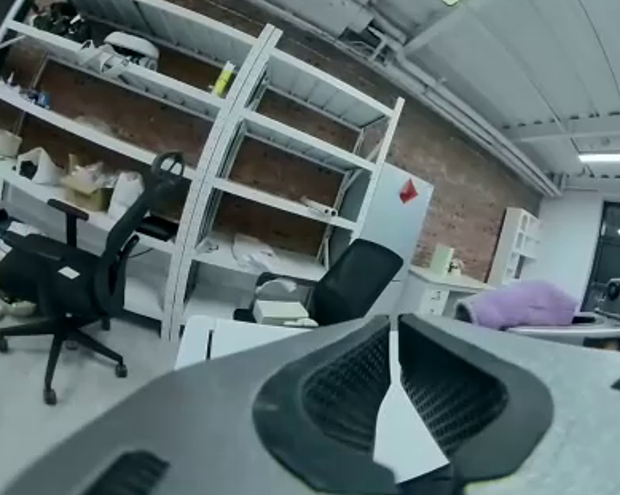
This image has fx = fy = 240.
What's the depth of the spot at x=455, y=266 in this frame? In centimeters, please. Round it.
270
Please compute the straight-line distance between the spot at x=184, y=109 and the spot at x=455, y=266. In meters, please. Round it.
3.28
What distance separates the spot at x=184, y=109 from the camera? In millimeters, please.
1698
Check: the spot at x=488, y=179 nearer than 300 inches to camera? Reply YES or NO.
YES
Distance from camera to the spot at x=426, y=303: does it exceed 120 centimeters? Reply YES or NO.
YES
